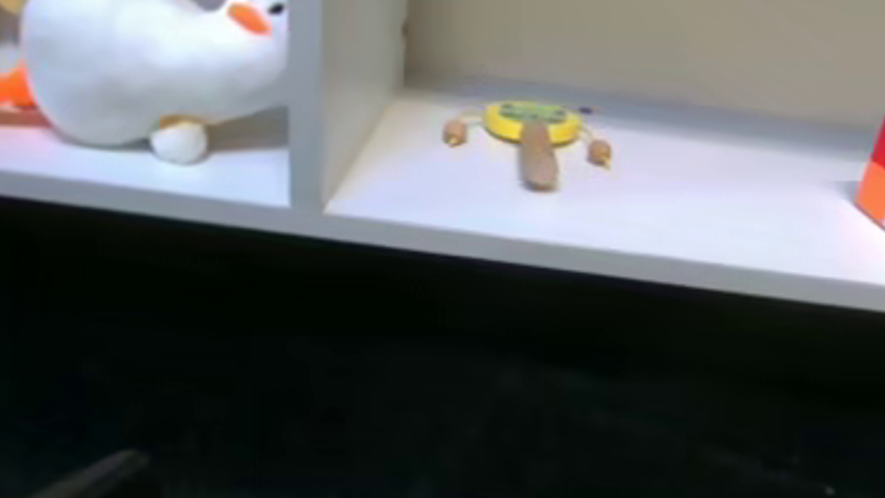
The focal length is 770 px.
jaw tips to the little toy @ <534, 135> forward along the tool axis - 28.4 centimeters
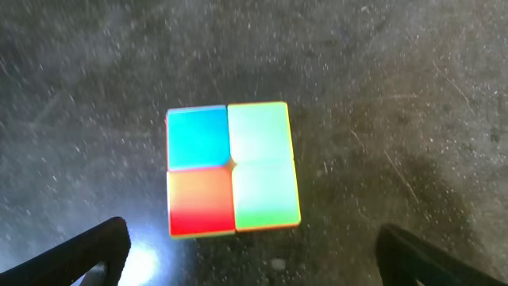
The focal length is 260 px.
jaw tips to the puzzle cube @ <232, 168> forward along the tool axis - 1.3 centimeters
